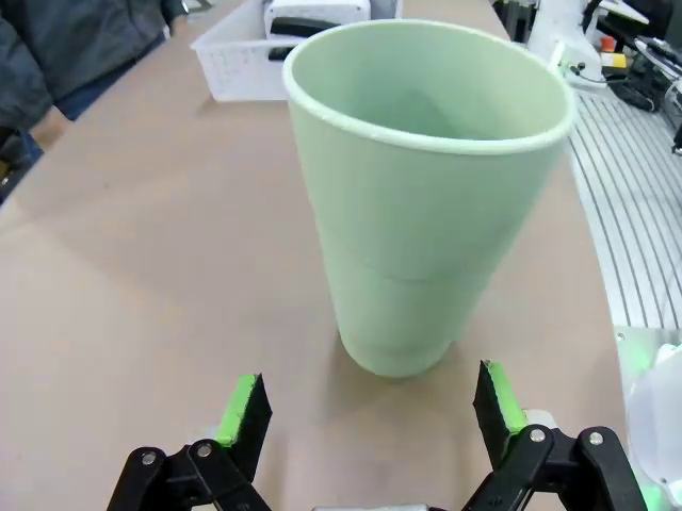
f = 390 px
distance from camera to the point at (129,491)? Answer: Close to 72 millimetres.
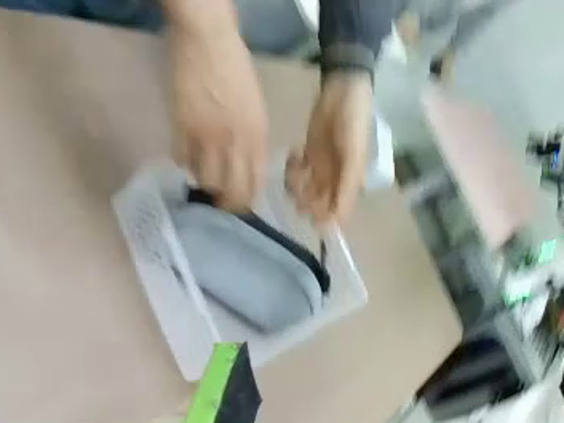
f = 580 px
distance from camera to the point at (142,249)? Answer: Close to 554 millimetres.
